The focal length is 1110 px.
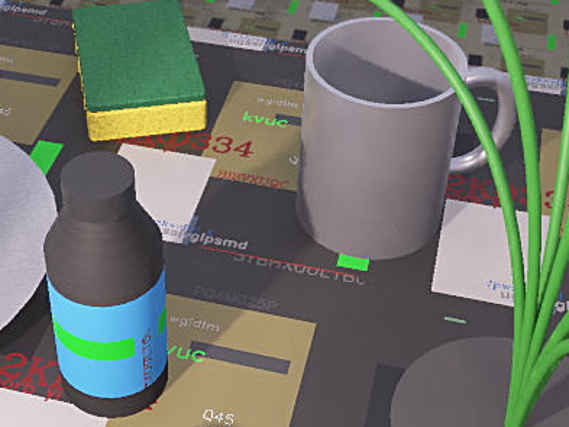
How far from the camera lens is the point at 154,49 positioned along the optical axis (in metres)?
0.68

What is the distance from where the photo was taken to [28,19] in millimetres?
752

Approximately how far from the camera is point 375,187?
0.56 metres

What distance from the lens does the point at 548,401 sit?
1.402ft

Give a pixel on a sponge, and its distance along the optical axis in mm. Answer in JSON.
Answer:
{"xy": [138, 70], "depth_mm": 664}

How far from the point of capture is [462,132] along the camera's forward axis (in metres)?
0.68

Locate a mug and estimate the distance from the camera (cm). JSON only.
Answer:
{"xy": [384, 149], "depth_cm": 54.3}

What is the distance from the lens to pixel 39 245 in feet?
1.84

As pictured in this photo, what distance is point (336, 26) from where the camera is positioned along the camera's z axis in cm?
57.6

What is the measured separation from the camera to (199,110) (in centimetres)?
65.6
